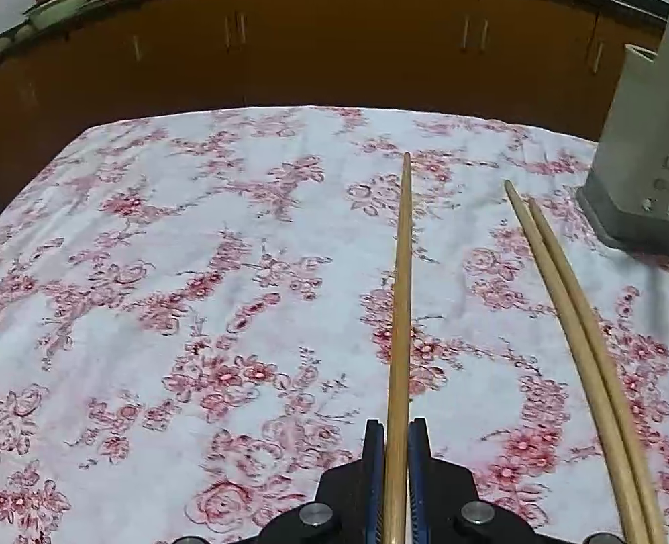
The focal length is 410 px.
the chopstick at (x=398, y=308)–pixel (x=533, y=436) distance (mm) ... 72
pixel (x=376, y=39)–pixel (x=572, y=156) distance (mm) ... 1109
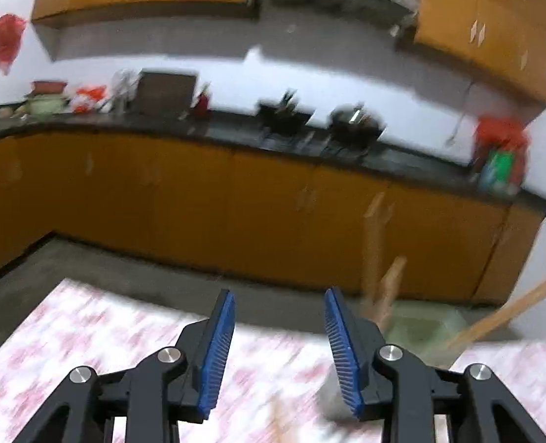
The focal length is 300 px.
pixel (x=313, y=308)–pixel (x=112, y=36) distance (mm) ... 2245
pixel (x=329, y=54)–pixel (x=57, y=183) distance (mm) ... 1827
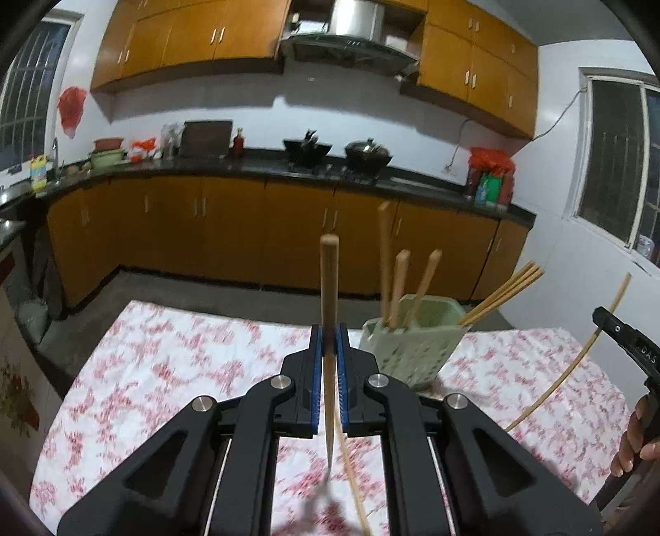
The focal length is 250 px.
the pale green perforated utensil holder at (x=408, y=351)–the red floral cloth at (x=165, y=363) distance (mm) ... 351
pixel (x=221, y=153)–pixel (x=163, y=181) distance (mm) ... 562
